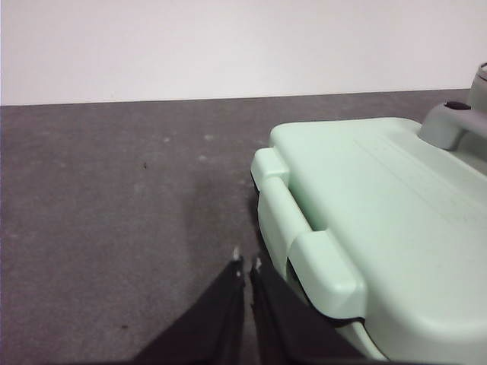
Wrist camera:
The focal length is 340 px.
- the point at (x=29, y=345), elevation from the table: 0.00 meters
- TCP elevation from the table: 0.12 meters
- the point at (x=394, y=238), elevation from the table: 0.09 meters
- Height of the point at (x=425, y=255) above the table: 0.09 meters
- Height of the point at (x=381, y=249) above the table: 0.09 meters
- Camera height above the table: 0.21 meters
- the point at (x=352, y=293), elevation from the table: 0.08 meters
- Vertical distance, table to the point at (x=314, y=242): 0.08 meters
